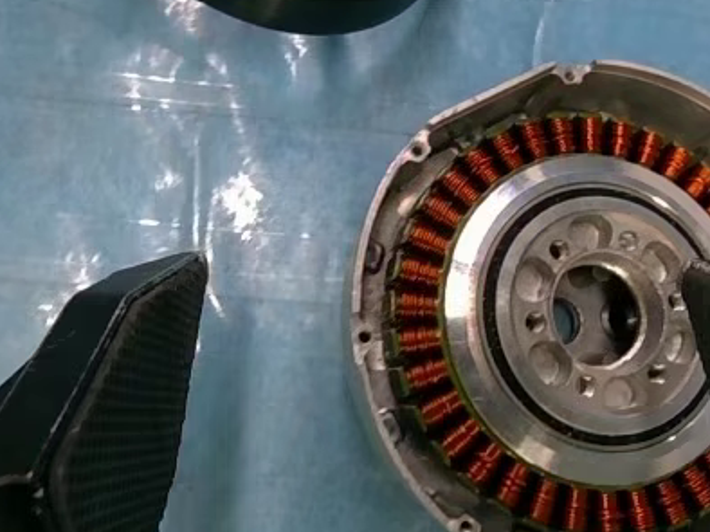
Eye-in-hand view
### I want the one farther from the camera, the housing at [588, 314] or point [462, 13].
Point [462, 13]

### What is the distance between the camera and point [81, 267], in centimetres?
14.4 cm

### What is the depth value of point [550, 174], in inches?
5.4 in

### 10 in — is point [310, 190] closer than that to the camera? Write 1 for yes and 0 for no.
1

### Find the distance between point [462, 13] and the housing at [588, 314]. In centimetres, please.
8.0 cm

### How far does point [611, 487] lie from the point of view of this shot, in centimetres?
13.0 cm

